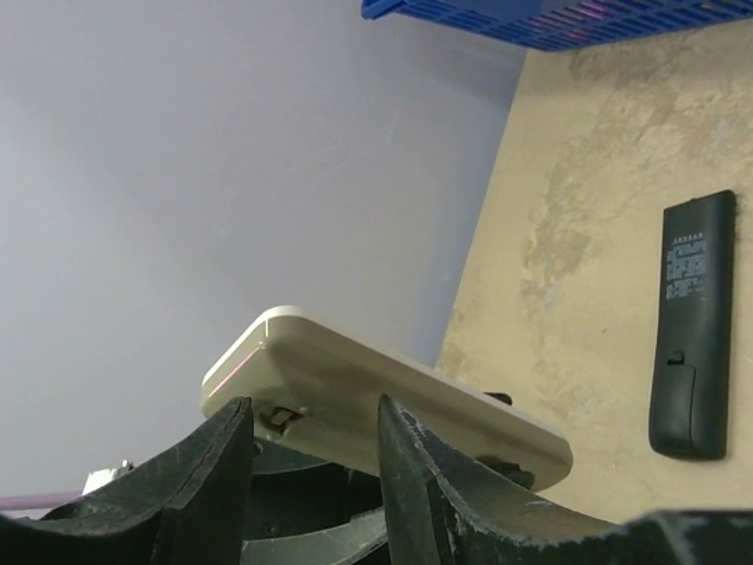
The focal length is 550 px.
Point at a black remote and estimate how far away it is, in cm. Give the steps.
Location: (689, 391)
Edges: (686, 457), (699, 199)
Apparent size = √((699 - 686)² + (457 - 199)²) = 258 px
Physical size ≈ 17.8 cm
Depth = focal length × physical size / apparent size = 550 × 17.8 / 258 = 37.9 cm
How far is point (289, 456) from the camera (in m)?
0.237
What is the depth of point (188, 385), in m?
0.643
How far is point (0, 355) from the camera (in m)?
0.575
